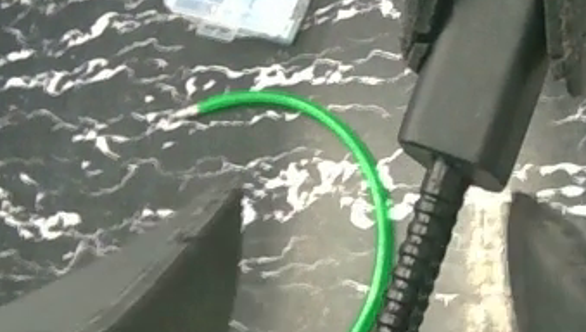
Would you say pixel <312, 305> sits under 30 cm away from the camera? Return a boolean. False
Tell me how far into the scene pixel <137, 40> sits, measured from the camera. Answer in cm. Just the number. 79.5
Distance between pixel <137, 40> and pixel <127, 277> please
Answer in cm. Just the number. 72.2
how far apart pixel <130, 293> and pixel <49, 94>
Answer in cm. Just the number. 77.3
